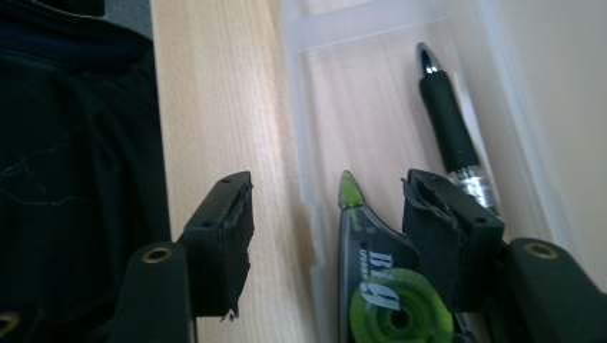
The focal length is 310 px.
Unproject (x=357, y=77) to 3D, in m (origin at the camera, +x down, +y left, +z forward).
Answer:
(-0.041, -0.024, 0.135)

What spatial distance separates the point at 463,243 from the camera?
6.8cm

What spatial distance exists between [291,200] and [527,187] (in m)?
0.087

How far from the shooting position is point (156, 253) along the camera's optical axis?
0.066m

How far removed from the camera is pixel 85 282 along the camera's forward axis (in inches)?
5.66

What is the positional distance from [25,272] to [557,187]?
0.700 feet

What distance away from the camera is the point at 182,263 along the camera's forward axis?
0.204ft

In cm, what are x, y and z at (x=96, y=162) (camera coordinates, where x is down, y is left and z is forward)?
(-0.5, 11.2, 16.8)

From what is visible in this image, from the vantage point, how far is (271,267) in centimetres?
12.3

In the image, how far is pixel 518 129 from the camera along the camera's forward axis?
0.383 ft

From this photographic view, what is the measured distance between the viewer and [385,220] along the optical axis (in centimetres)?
11.8

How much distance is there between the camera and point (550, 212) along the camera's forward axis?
0.354 feet

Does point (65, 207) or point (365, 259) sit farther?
point (65, 207)

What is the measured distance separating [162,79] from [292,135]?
0.075 m

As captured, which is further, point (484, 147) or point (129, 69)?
point (129, 69)

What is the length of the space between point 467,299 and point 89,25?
1.059ft

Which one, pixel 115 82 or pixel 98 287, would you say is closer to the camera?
pixel 98 287
